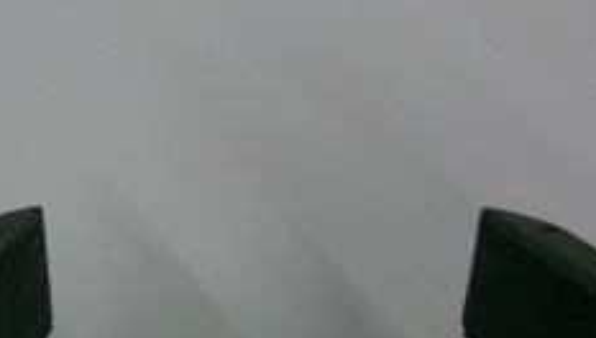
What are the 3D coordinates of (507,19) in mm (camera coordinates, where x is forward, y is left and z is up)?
(190, -65, 47)

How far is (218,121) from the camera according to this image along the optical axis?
14.5cm

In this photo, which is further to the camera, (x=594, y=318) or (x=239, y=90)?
(x=239, y=90)

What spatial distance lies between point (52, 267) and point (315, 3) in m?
0.110

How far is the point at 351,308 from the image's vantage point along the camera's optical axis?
0.423 feet

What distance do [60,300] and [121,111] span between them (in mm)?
52

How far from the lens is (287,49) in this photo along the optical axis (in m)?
0.163

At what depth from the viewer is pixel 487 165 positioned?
15.9 cm

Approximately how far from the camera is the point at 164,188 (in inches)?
5.19

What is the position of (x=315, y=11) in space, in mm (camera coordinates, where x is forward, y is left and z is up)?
(173, -5, 47)

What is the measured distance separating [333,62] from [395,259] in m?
0.060

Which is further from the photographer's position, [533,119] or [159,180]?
[533,119]

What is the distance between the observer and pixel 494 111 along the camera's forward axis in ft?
0.554

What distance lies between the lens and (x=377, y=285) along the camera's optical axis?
0.133m

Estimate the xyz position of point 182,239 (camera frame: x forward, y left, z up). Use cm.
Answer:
(12.7, 2.7, -1.6)

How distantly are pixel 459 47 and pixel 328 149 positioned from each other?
5.9 centimetres

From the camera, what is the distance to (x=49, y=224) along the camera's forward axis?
12.1 cm

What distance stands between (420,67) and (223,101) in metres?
0.060

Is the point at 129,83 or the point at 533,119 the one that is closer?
the point at 129,83

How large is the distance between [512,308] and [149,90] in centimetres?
10.0

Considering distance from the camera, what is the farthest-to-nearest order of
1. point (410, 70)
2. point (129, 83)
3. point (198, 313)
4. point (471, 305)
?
point (410, 70) → point (129, 83) → point (198, 313) → point (471, 305)

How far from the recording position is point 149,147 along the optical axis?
13.7 centimetres

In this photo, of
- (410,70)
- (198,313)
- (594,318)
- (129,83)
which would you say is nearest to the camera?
(594,318)
